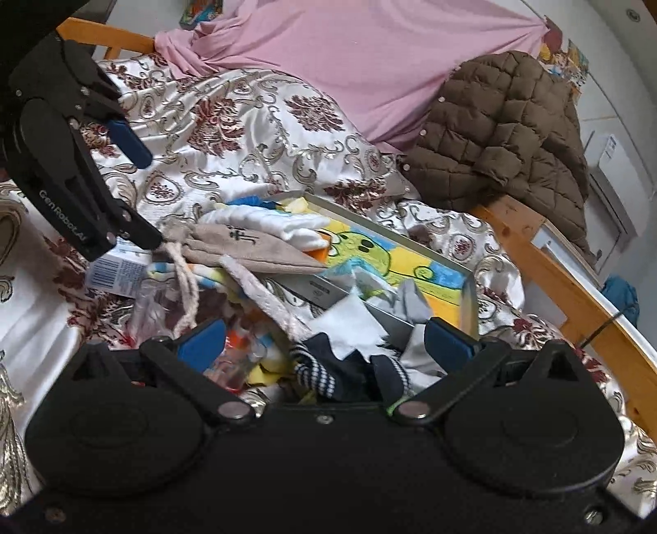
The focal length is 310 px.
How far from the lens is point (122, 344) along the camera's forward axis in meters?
0.20

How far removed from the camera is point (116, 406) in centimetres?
4.9

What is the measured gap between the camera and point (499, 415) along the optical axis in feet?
0.17

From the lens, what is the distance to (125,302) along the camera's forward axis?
0.23 metres

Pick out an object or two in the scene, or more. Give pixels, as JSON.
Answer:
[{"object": "pouch", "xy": [246, 247]}, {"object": "brown quilted jacket", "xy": [501, 132]}, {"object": "wooden rail", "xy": [554, 271]}]

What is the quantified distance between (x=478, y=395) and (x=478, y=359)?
0.02 meters

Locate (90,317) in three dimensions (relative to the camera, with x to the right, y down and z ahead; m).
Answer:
(-0.209, 0.052, 0.195)

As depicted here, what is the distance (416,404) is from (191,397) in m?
0.05

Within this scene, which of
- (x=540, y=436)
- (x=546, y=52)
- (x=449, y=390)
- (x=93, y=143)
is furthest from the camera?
(x=546, y=52)

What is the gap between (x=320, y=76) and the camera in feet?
2.95

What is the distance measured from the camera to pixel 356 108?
0.97 metres

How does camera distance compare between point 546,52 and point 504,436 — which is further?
point 546,52

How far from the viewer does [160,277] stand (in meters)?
0.22

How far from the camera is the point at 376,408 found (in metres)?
0.06

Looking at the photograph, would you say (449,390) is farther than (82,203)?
No

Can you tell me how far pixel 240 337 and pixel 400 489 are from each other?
0.685 feet

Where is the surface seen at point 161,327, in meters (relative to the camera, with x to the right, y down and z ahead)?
(-0.136, 0.056, 0.208)
